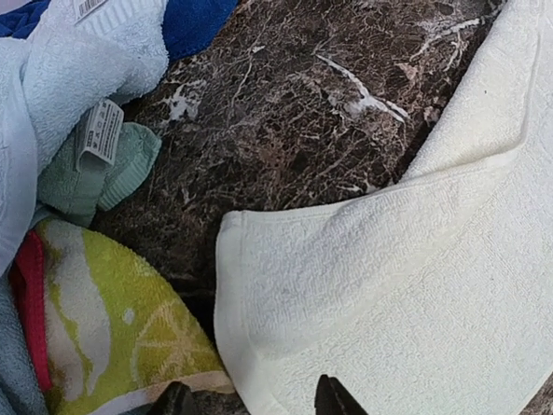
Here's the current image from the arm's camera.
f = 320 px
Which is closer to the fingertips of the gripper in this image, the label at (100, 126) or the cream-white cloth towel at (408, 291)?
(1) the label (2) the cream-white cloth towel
2
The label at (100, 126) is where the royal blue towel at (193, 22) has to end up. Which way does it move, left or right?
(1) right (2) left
2
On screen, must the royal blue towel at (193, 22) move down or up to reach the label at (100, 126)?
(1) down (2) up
1
